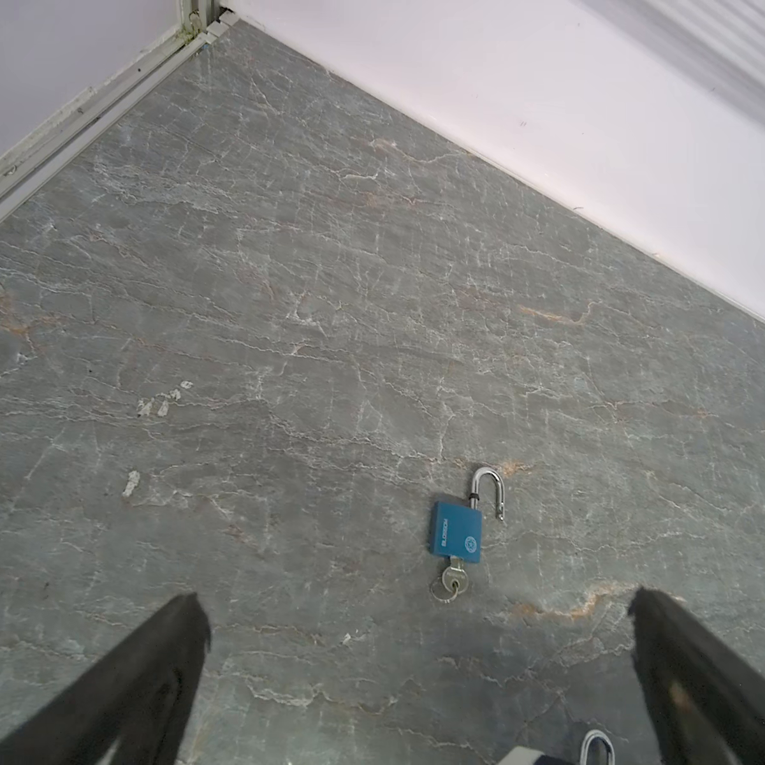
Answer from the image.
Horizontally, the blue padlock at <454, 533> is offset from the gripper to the right.
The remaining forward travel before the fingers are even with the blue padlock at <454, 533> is 0.168 m.
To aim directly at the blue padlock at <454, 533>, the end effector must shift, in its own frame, down.
